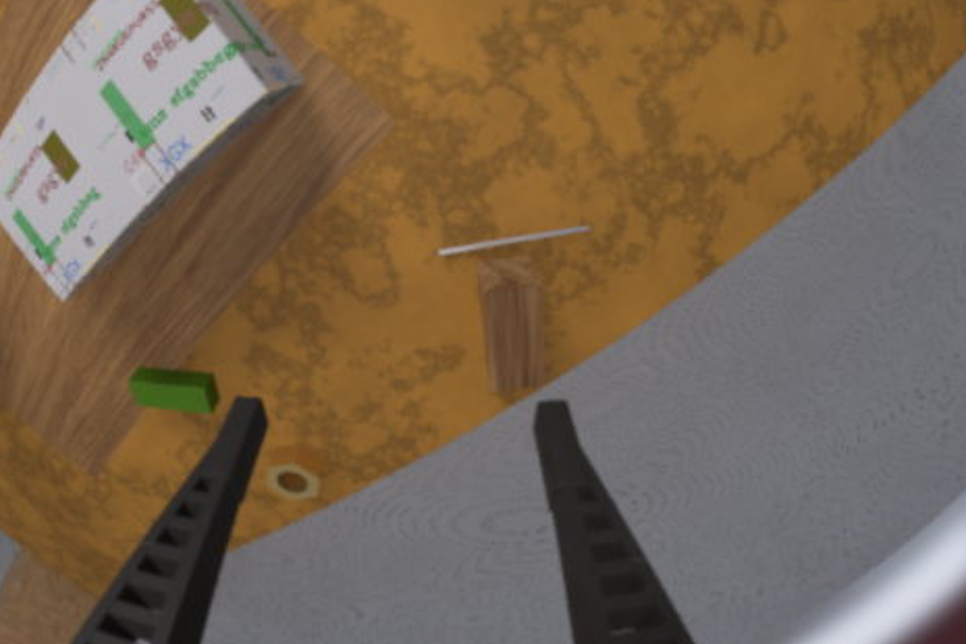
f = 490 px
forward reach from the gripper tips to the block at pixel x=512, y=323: 11 centimetres
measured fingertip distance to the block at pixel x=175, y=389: 23 centimetres
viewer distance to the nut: 32 centimetres
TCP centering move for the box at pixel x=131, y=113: 12 centimetres to the left and 7 centimetres up
